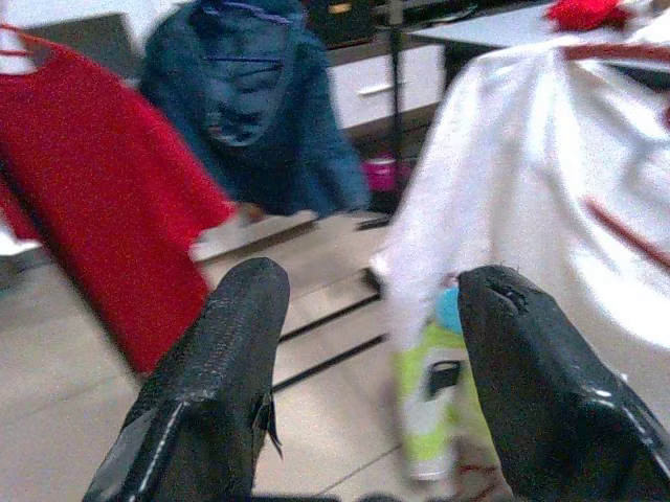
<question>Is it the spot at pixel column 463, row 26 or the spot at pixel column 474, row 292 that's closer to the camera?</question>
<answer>The spot at pixel column 474, row 292.</answer>
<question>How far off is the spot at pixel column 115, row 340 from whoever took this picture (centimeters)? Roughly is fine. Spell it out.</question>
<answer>Eighty centimetres.</answer>
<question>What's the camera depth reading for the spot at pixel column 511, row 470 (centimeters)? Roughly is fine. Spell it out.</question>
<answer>Eight centimetres.</answer>
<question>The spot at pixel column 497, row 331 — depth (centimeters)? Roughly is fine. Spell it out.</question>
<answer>Eight centimetres.</answer>
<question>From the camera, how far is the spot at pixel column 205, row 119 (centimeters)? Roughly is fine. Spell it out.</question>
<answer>Sixty-nine centimetres.</answer>
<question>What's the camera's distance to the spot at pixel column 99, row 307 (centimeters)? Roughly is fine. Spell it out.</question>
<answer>Seventy-five centimetres.</answer>
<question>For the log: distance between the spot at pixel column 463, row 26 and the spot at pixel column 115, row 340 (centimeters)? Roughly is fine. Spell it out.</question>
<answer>Ninety-four centimetres.</answer>
